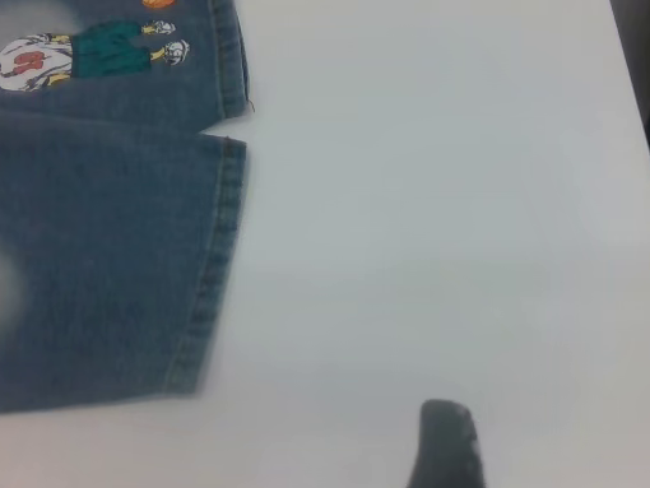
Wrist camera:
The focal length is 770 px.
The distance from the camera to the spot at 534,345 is 44.7cm.
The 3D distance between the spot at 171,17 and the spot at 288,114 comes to 14.1cm.
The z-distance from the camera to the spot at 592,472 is 40.7cm.
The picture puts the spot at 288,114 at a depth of 55.2cm.
